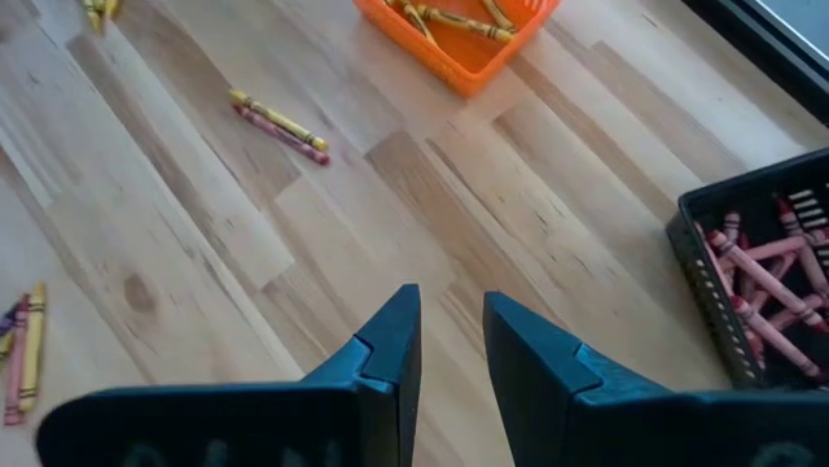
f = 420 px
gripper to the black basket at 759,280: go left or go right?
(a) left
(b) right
b
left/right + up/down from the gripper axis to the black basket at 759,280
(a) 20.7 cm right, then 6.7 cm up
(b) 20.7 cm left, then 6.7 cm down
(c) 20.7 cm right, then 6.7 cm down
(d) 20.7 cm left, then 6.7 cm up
c
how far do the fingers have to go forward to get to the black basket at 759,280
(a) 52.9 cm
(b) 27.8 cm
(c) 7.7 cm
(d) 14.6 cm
d
